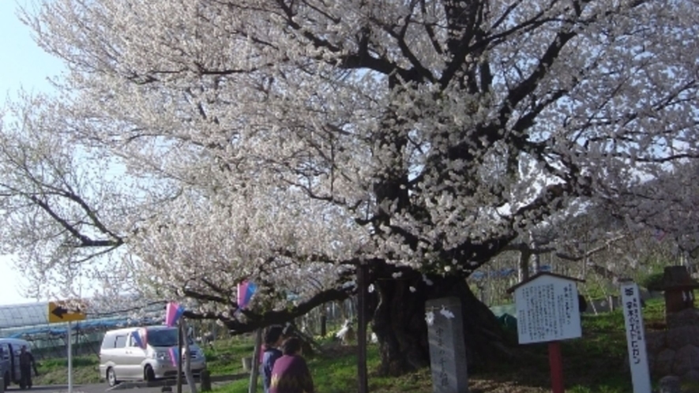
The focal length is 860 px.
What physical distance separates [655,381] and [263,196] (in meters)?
5.36

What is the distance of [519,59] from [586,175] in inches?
88.3

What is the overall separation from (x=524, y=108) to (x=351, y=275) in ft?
10.2

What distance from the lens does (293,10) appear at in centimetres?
1045

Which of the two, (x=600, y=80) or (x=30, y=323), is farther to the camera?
(x=30, y=323)

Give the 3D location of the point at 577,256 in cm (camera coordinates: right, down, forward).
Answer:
(300, 78, 1130)

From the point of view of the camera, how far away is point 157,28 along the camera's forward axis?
435 inches

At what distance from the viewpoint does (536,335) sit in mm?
9109

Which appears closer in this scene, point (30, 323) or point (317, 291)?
point (317, 291)

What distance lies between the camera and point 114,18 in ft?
43.7

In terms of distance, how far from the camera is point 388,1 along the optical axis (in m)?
10.2

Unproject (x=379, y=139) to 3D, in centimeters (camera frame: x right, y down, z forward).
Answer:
(37, -70, 1048)

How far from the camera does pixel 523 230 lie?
32.4 ft

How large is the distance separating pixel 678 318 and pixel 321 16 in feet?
19.8

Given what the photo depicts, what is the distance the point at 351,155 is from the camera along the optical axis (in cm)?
1045

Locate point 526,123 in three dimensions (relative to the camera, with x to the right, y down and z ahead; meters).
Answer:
(2.18, -0.90, 10.57)

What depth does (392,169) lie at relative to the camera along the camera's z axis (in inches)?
412

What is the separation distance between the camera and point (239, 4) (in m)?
10.5

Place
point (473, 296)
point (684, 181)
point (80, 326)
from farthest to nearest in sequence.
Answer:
point (80, 326), point (473, 296), point (684, 181)

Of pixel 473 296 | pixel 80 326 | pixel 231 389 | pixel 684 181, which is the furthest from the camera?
pixel 80 326

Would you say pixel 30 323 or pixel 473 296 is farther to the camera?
pixel 30 323

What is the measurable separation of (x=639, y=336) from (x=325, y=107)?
4.42 meters

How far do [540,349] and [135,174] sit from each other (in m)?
7.39
